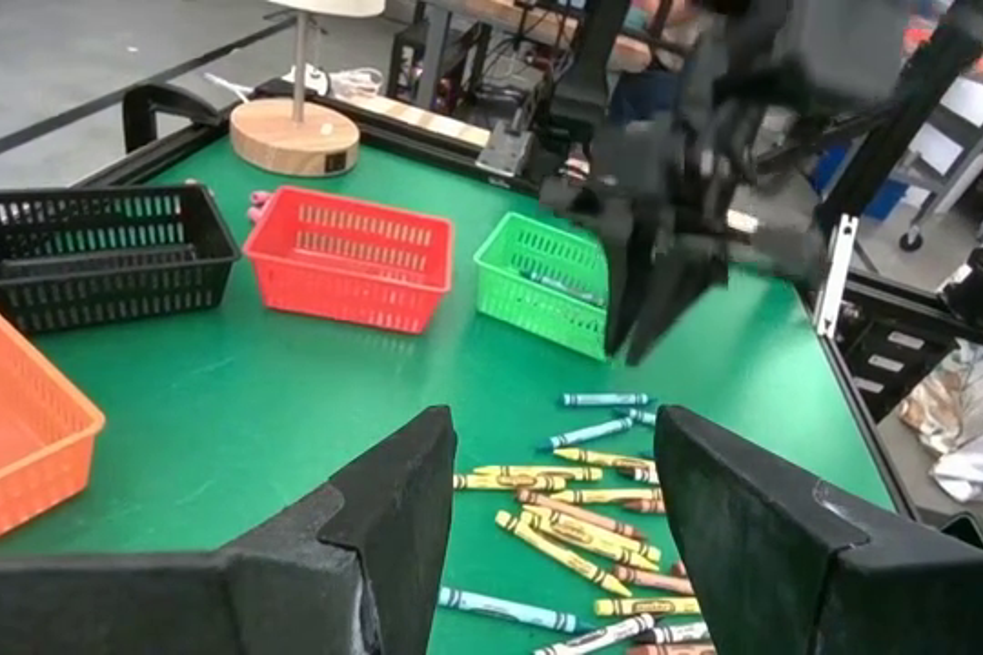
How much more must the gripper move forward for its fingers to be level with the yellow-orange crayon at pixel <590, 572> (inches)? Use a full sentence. To be level with the yellow-orange crayon at pixel <590, 572>, the gripper must still advance 7.4 inches.
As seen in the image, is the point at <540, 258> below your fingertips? No.
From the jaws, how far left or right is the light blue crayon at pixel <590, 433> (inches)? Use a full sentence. To line the gripper up with the light blue crayon at pixel <590, 433>, it needs to move 2.3 inches to the right.
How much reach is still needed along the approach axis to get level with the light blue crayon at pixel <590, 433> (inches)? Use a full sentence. Moving straight along its axis, the tool tip reaches the level of the light blue crayon at pixel <590, 433> after 11.8 inches.
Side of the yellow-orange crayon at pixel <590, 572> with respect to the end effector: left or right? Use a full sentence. Relative to my fingers, the yellow-orange crayon at pixel <590, 572> is on my right.
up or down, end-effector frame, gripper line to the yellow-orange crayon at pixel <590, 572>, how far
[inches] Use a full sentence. The gripper's vertical error to the yellow-orange crayon at pixel <590, 572>, expressed in its own frame, is 7.9 inches down.
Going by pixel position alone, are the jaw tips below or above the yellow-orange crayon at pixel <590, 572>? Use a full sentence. In the image, the jaw tips are above the yellow-orange crayon at pixel <590, 572>.
